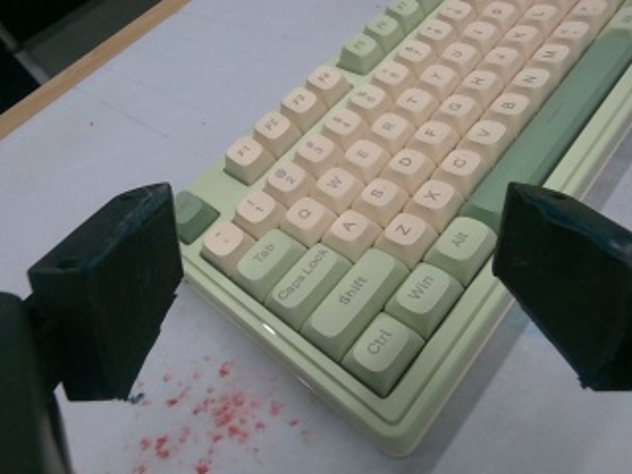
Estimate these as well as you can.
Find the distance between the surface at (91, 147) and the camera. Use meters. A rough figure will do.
About 0.31 meters from the camera.
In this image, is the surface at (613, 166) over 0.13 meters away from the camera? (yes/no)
Yes
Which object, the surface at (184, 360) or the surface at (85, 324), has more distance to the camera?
Looks like the surface at (184, 360).
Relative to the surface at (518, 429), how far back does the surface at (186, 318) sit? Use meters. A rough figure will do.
My estimate is 0.06 meters.
